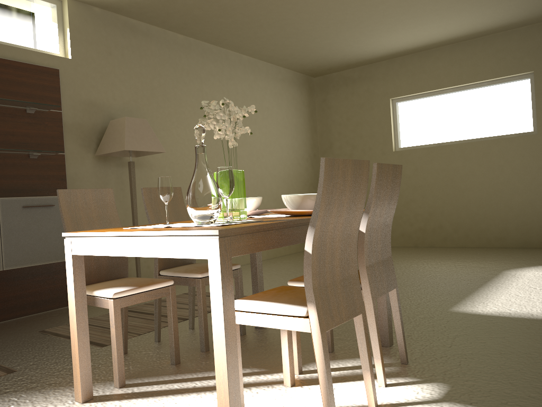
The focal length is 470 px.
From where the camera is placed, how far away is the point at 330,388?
1678mm

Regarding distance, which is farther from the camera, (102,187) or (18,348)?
(102,187)

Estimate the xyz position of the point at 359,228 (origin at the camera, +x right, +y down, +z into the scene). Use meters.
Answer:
(0.37, 0.10, 1.96)

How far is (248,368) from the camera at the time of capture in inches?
97.7

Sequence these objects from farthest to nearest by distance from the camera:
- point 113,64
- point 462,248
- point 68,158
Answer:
point 462,248 > point 113,64 > point 68,158

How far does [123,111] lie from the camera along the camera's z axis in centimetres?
508

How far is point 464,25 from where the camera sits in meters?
6.14

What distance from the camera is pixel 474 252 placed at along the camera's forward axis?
20.8 feet

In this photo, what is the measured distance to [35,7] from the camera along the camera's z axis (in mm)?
4793

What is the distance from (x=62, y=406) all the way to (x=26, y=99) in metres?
3.05

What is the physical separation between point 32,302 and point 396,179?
3446mm

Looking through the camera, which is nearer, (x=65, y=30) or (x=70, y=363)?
(x=70, y=363)

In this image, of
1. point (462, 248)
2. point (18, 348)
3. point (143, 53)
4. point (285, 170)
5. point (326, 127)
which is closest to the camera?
point (18, 348)

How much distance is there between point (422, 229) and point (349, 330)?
15.2ft

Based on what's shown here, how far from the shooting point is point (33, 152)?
4.06 meters

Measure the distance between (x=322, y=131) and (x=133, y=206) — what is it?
4.41m

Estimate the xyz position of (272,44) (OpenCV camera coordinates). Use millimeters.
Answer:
(25, -2164, 6406)

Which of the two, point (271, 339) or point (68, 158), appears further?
point (68, 158)

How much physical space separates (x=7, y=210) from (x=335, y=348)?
276 centimetres

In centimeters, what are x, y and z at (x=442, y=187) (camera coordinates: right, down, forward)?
(259, -24, 706)

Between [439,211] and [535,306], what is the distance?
12.7 ft

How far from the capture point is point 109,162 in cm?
492

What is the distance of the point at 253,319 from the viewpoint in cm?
185
